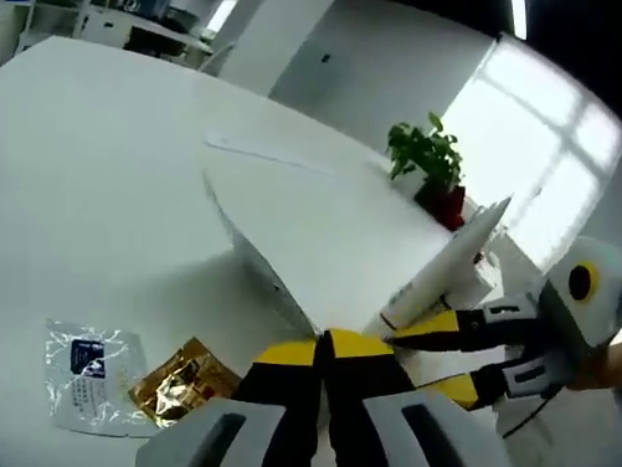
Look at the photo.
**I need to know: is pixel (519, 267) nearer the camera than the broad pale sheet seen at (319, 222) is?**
no

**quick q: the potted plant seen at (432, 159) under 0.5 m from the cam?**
no

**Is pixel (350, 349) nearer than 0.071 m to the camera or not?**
no

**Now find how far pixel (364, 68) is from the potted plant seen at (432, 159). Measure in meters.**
2.4

